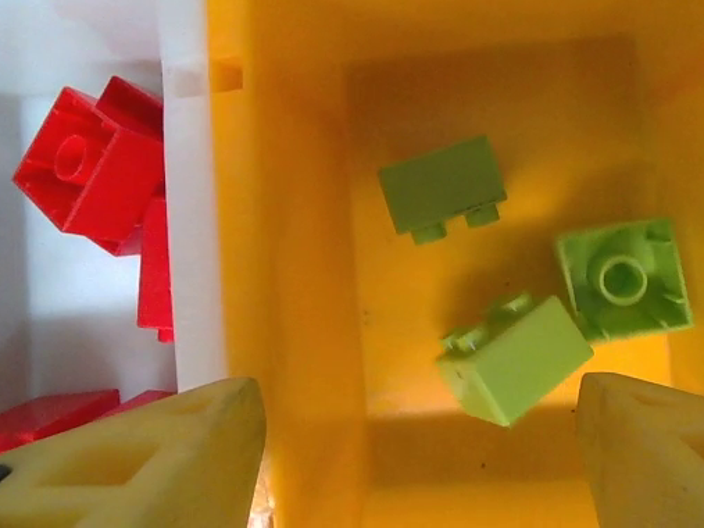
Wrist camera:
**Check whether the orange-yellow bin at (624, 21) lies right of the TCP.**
yes

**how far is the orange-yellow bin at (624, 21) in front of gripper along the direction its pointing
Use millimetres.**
95 millimetres

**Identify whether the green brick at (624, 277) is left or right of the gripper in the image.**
right

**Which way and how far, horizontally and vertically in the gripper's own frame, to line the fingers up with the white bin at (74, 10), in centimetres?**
8.1 centimetres to the left, 5.7 centimetres up

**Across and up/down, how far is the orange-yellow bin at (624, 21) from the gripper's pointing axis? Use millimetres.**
61 millimetres to the right, 51 millimetres up

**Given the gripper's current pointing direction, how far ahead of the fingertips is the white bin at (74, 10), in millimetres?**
64 millimetres

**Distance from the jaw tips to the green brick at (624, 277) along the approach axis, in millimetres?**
57 millimetres

